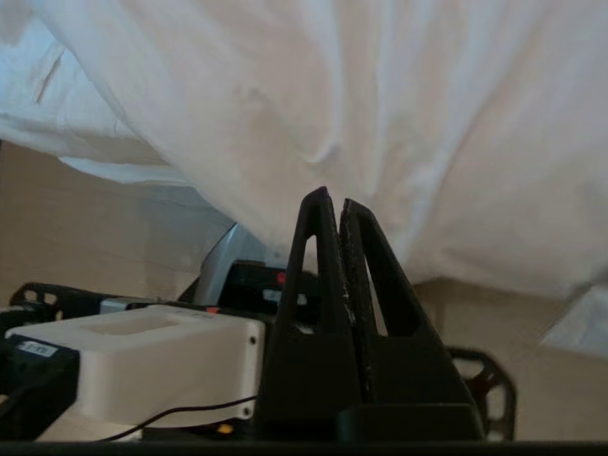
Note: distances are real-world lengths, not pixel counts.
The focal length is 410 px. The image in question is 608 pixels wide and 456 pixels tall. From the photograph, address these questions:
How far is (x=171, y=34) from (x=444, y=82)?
291mm

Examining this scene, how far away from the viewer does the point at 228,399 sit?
0.530 m

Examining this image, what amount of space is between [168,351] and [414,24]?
1.350 ft

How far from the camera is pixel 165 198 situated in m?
1.313

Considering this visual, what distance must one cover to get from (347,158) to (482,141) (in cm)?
13.6

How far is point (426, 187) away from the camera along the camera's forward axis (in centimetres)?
43.1

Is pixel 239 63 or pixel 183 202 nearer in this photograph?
pixel 239 63

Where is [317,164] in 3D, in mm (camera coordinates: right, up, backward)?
(16, 73, -469)

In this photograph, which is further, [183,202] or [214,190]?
[183,202]

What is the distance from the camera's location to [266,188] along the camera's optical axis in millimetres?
487

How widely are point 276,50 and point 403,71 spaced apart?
0.445ft

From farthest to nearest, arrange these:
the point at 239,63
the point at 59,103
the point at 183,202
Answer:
the point at 183,202, the point at 59,103, the point at 239,63

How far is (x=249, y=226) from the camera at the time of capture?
0.524 meters

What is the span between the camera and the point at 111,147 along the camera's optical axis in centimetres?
72.8

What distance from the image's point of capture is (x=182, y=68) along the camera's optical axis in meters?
0.447

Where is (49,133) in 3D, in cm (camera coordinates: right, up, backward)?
(-45.8, 17.0, -74.0)

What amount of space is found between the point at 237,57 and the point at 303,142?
111 millimetres

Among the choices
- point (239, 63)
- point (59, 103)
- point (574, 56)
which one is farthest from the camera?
point (59, 103)

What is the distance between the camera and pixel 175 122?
469mm

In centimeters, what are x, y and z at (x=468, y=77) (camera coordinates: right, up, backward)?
(15.4, 14.0, -37.8)

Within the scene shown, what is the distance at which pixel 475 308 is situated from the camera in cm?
97.3

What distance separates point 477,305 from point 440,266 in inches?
21.25

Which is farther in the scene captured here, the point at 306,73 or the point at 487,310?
the point at 487,310
